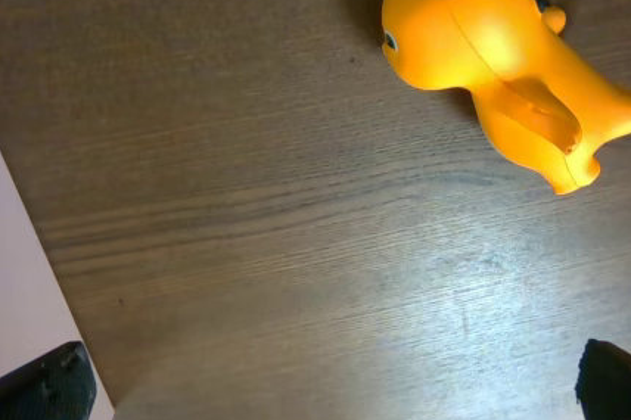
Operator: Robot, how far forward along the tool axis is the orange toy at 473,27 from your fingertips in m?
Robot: 0.139 meters ahead.
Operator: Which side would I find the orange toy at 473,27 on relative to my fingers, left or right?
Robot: Right, that's it.
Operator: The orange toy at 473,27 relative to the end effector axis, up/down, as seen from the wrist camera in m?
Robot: It's 0.052 meters up.
